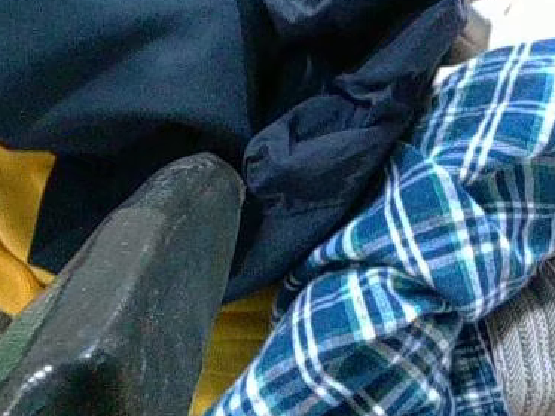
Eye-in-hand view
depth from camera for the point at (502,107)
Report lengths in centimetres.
15.4 cm
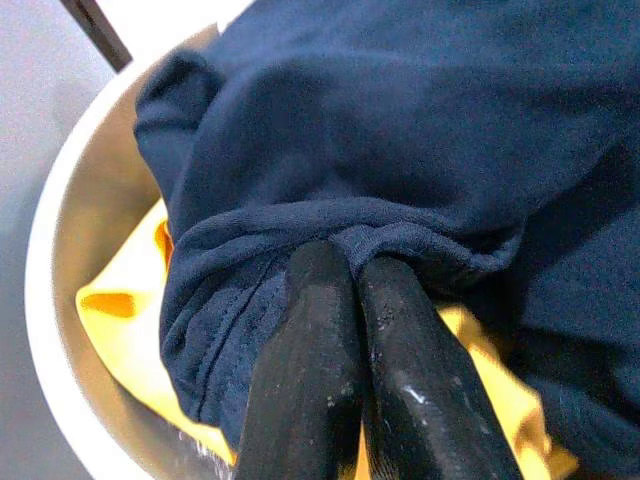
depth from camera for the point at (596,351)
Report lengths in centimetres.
9.4 cm
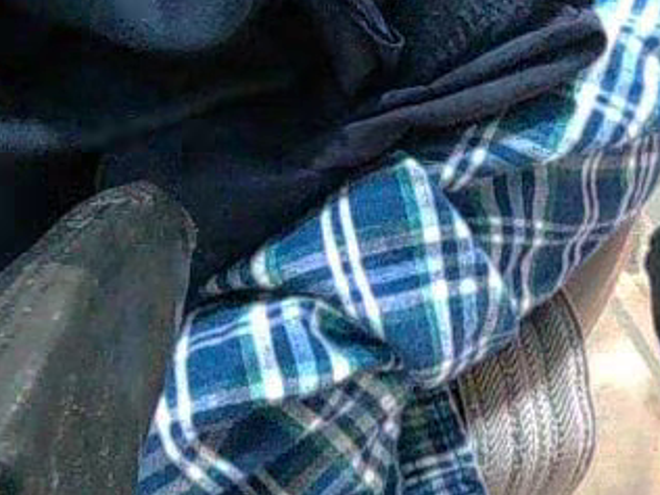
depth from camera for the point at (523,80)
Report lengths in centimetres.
14.8 cm
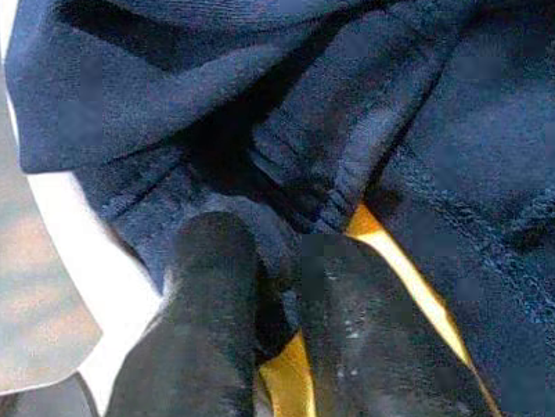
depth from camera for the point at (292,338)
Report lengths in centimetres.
9.9 cm
